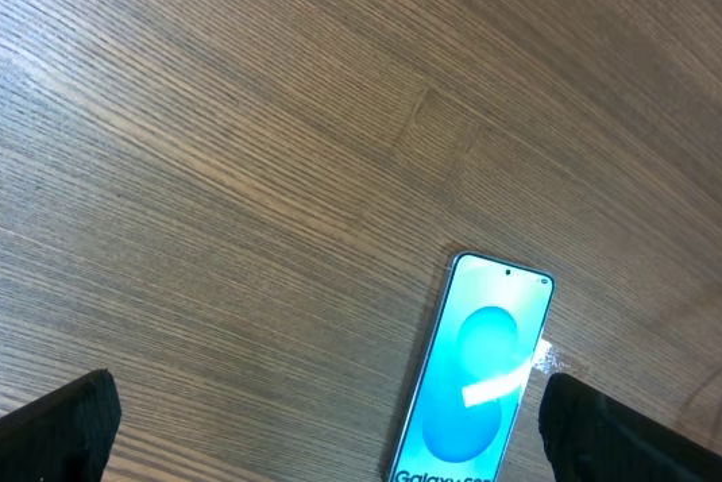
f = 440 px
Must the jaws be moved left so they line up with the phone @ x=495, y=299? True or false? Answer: False.
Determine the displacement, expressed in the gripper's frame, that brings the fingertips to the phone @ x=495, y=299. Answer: 0.091 m right / 0.067 m down / 0.138 m forward.
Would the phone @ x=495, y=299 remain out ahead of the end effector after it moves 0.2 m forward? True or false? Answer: False.
